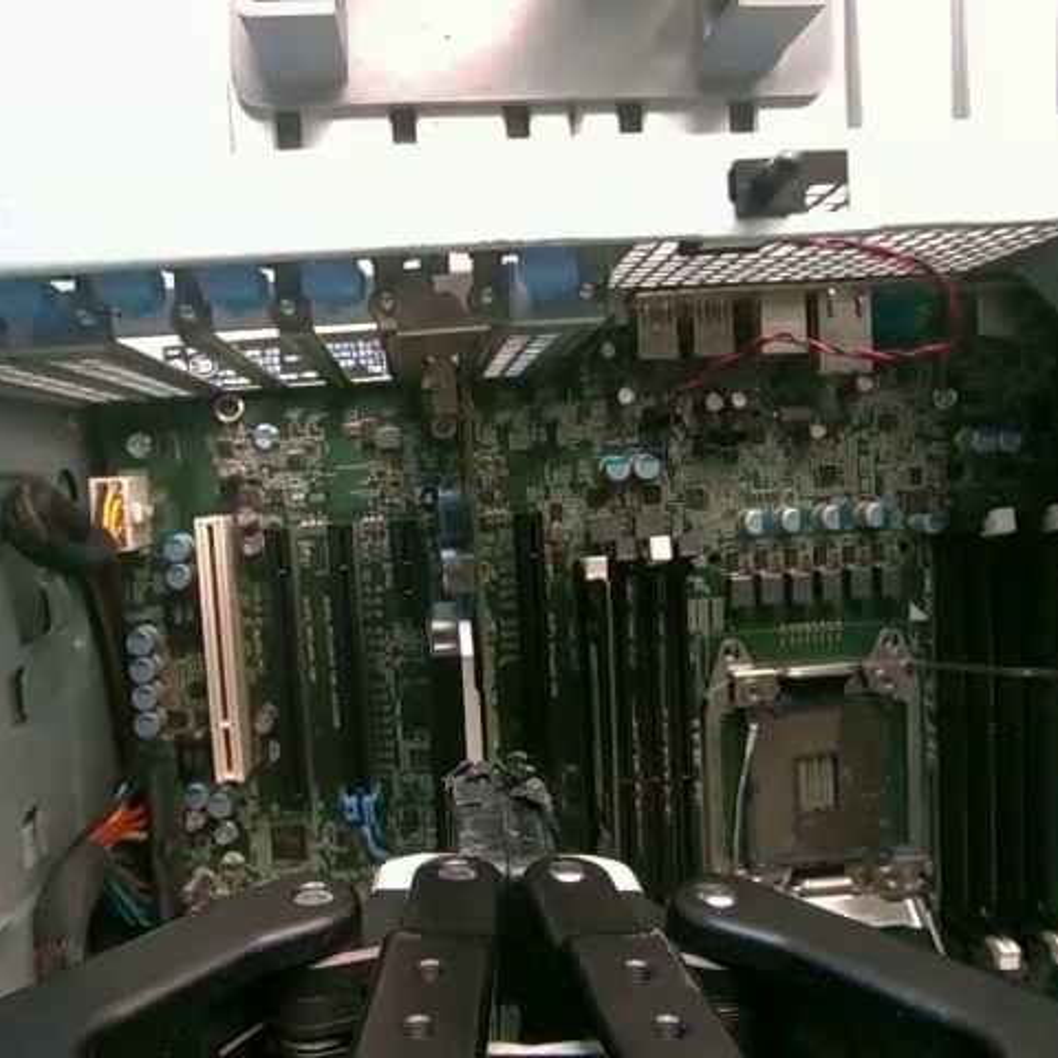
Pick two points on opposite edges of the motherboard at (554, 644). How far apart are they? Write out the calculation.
Real span ≈ 30.5 cm
Endpoints: (131, 658), (1026, 630)
Span in pixels = √((1026 - 131)² + (658 - 630)²) = 895 px
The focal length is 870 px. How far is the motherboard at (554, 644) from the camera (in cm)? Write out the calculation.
Depth = focal length · real span / span in pixels = 870 · 30.5 / 895 = 29.6 cm
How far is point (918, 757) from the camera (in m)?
0.300
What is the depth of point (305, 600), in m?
0.290
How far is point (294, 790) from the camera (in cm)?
28.9
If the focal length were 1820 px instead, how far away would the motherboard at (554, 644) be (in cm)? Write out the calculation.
Depth = focal length · real span / span in pixels = 1820 · 30.5 / 895 = 62.0 cm
